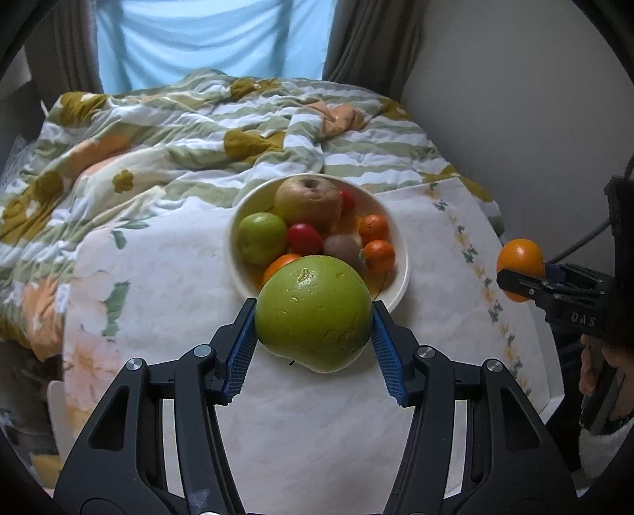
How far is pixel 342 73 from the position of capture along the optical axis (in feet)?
3.593

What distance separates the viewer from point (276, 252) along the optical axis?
0.226 meters

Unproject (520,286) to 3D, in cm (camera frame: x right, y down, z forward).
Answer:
(16.6, 3.5, 14.3)

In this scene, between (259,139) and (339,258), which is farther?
(259,139)

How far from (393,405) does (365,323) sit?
0.178 m

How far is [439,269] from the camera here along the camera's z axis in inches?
11.77

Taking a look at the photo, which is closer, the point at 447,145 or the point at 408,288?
the point at 408,288

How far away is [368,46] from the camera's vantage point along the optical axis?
971mm

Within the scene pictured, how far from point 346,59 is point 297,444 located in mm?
1447

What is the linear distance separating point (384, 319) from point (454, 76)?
1.176 metres

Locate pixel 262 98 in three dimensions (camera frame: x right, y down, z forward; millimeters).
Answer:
(-206, -559, 817)

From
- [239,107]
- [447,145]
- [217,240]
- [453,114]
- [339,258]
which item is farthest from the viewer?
[447,145]

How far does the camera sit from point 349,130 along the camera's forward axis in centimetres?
79.6

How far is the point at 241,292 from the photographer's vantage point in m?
0.206

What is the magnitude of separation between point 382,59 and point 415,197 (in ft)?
3.843

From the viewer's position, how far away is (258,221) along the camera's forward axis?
223 mm

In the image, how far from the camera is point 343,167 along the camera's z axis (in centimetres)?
67.6
